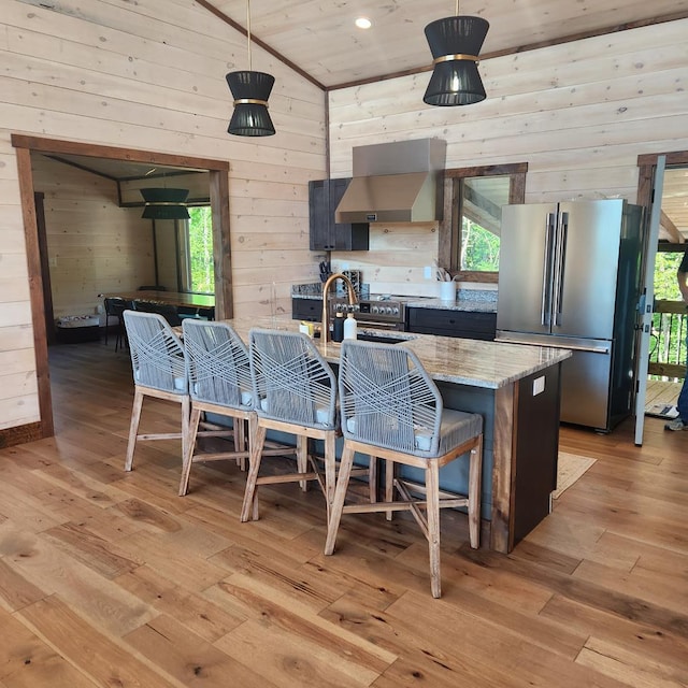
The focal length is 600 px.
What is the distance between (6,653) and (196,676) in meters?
0.72

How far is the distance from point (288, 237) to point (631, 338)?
3.37 meters

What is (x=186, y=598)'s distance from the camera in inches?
96.4

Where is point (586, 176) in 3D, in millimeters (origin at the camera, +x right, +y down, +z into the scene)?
(1953, -1347, 4844)

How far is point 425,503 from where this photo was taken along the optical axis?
2.79 metres

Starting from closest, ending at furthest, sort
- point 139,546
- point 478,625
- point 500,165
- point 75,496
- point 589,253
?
point 478,625 → point 139,546 → point 75,496 → point 589,253 → point 500,165

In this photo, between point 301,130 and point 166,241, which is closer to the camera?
point 301,130

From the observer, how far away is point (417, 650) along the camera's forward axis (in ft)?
6.97

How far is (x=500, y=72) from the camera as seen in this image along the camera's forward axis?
5.17 m

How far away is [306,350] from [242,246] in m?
3.29

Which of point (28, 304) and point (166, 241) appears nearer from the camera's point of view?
point (28, 304)

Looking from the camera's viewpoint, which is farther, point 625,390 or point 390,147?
point 390,147

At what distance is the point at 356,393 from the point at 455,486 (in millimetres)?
880

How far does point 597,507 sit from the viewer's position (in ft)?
10.7

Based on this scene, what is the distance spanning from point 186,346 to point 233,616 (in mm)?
1498

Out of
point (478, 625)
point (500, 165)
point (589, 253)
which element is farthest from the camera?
point (500, 165)

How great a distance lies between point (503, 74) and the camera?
5160 millimetres

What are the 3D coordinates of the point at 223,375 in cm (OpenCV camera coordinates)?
(-65, 17, 322)

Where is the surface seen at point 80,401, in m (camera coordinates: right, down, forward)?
(-2.42, 0.53, 5.52)

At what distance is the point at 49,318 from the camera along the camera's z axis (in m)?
8.62

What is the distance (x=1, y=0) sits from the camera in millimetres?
3951

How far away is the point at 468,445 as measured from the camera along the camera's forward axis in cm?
269

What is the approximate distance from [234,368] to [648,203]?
3.47 m
